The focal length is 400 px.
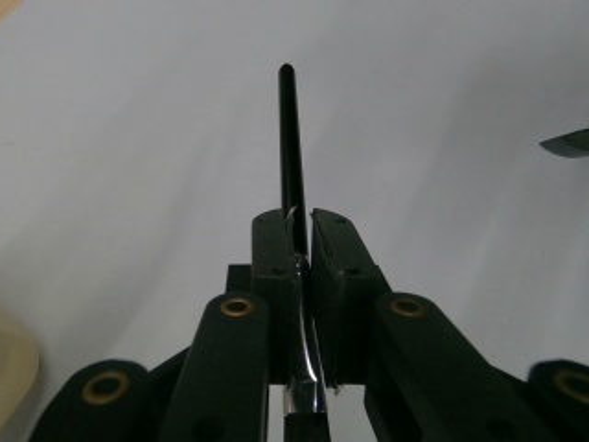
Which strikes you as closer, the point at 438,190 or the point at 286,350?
the point at 286,350

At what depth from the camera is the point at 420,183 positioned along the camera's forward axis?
0.23m

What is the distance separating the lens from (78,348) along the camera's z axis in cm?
19.1

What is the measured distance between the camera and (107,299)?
201mm

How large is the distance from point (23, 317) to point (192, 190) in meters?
0.11

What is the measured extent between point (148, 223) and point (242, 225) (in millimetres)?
53

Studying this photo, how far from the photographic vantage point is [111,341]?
0.19 m

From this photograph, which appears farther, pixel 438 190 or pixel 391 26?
pixel 391 26

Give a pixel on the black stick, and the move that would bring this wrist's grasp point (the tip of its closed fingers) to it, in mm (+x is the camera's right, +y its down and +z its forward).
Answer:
(291, 139), offset (0, -35, 19)

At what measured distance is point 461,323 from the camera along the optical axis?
20.0 cm

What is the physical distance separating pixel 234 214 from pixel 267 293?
0.15 metres

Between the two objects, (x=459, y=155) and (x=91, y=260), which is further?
(x=459, y=155)

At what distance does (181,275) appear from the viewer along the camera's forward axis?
20.7 centimetres

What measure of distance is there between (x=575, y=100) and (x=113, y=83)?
289 millimetres

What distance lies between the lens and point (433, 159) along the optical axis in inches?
9.29

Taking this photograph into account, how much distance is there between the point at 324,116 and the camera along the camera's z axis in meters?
0.25

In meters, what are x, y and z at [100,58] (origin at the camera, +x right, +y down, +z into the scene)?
(-0.135, -0.114, 0.266)

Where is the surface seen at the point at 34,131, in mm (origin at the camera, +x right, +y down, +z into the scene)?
(-168, -58, 242)
